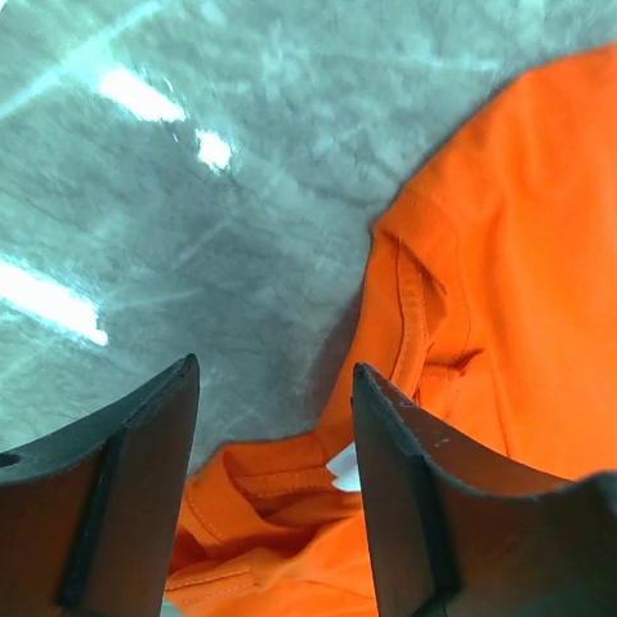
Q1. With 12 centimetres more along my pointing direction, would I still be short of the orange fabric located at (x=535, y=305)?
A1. No.

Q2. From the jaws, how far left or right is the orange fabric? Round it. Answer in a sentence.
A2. I need to move sideways to line up with the orange fabric, and the move is 12 centimetres right.

